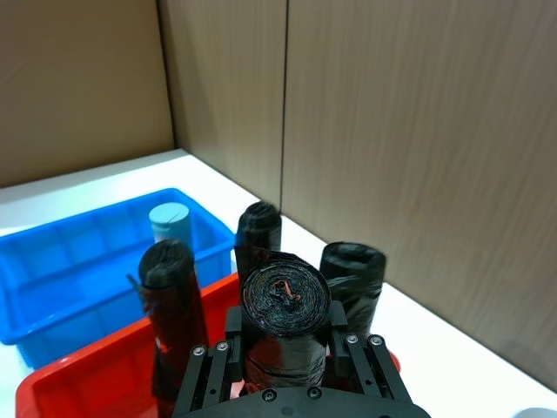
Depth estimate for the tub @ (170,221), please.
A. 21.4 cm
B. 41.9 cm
B. 41.9 cm
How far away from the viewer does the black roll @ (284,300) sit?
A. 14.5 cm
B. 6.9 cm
A. 14.5 cm
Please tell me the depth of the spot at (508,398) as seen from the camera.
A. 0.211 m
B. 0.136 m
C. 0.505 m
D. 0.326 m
D. 0.326 m
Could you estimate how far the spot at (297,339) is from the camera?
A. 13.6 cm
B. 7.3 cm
A. 13.6 cm
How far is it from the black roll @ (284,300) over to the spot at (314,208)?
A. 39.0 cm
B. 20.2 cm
A. 39.0 cm
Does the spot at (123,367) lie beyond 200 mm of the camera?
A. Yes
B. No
A. Yes
